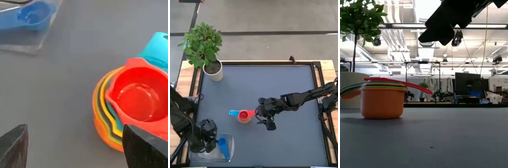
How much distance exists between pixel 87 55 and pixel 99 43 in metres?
0.027

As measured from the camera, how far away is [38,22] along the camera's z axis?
0.334 m

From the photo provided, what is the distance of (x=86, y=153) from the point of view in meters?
0.245

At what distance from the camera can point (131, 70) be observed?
0.221 meters

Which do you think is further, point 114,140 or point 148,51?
point 148,51

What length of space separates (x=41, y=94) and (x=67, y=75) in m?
0.043

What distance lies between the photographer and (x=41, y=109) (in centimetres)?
27.4

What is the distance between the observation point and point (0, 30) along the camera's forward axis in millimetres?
345

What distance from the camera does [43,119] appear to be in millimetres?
266

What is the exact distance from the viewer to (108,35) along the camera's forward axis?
1.124 feet

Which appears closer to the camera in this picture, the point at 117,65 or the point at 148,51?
the point at 148,51

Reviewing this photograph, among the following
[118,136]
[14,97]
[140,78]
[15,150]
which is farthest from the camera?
[14,97]

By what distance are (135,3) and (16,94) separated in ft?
0.783

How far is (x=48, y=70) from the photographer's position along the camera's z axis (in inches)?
12.08

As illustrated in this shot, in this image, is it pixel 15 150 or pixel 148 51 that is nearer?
pixel 15 150

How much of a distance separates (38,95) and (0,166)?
22.4 cm

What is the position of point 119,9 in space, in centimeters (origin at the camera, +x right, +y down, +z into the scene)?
(5.4, -11.5, 37.2)

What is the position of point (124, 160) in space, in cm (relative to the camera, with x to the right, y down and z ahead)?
(4.2, 8.2, 24.2)

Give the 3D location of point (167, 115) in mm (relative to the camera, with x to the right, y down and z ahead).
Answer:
(70, 27, 197)

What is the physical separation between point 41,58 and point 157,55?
155 millimetres

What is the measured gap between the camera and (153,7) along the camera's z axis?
1.231 feet

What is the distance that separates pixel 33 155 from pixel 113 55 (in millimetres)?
171

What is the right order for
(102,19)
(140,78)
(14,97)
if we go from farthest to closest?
1. (102,19)
2. (14,97)
3. (140,78)
